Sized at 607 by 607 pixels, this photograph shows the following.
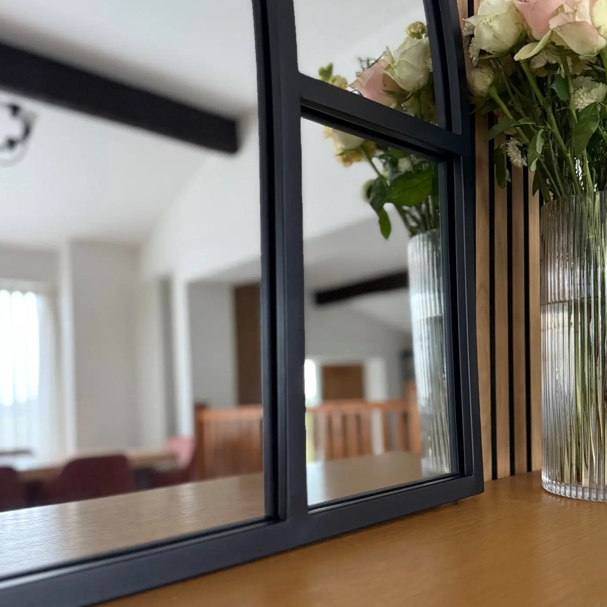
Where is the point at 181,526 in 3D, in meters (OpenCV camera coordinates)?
(-0.11, 0.20, 0.55)

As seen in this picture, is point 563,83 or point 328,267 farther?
point 328,267

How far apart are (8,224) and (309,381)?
4.15 m

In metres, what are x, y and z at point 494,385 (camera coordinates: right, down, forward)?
(0.24, 0.10, 0.79)

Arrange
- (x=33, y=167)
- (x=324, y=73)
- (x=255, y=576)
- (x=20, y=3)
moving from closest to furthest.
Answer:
(x=255, y=576) < (x=324, y=73) < (x=20, y=3) < (x=33, y=167)

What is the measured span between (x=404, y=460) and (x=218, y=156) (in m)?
3.32

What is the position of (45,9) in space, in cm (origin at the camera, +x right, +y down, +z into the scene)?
(-106, -120, 260)

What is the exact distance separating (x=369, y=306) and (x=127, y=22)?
12.5 feet

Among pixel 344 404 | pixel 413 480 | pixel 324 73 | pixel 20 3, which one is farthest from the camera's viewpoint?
pixel 344 404

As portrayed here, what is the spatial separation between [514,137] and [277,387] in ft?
1.45

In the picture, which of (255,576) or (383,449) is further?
(383,449)

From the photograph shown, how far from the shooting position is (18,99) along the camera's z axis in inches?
125

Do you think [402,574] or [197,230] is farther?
[197,230]

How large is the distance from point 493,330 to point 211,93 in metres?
3.07

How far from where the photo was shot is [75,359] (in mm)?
4486

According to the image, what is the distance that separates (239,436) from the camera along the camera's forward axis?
3.74m

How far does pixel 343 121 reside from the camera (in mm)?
585

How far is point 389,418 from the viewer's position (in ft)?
9.74

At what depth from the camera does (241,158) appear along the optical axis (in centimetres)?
385

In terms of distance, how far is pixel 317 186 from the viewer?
9.79 ft

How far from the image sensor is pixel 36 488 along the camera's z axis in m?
3.11

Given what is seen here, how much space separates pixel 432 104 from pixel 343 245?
110 inches

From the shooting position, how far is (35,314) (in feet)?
15.2
